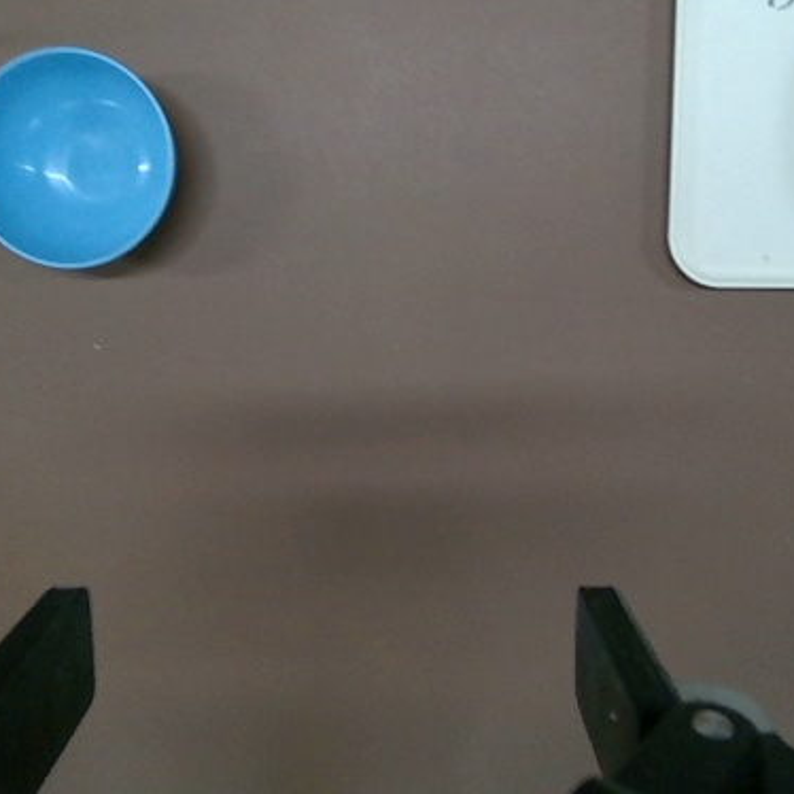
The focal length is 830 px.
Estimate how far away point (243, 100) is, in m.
0.546
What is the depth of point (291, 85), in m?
0.544
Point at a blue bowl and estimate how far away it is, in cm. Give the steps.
Position in the image: (68, 145)
Edge pixels: (67, 47), (67, 268)
Size in pixels = 268 - 47 = 221 px
Actual size ≈ 14.0 cm
Distance from the camera = focal length · actual size / size in pixels = 830 · 14.0 / 221 = 52.6 cm
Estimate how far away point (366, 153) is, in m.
0.545
